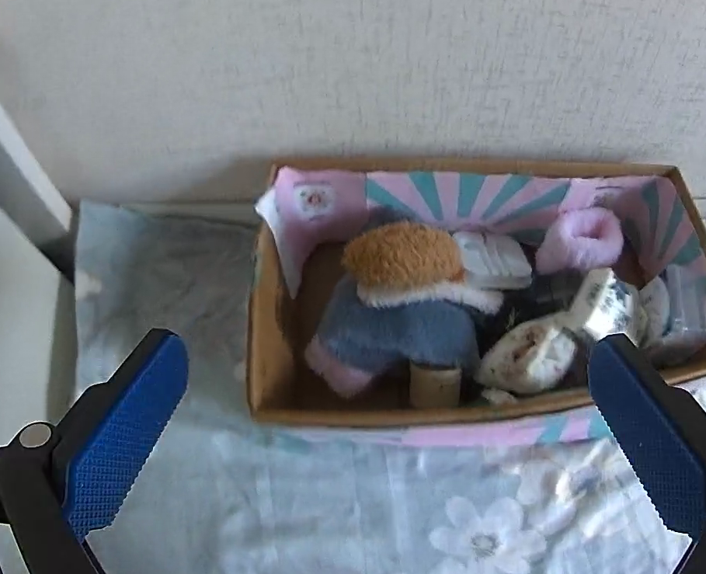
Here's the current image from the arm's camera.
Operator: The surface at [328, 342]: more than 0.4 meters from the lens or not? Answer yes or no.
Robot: no
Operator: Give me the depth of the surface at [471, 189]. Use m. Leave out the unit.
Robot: 0.336
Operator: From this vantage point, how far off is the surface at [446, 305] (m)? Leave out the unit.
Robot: 0.314
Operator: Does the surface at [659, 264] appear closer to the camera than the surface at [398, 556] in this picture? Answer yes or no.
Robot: no
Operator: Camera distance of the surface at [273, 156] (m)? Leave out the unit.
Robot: 0.338
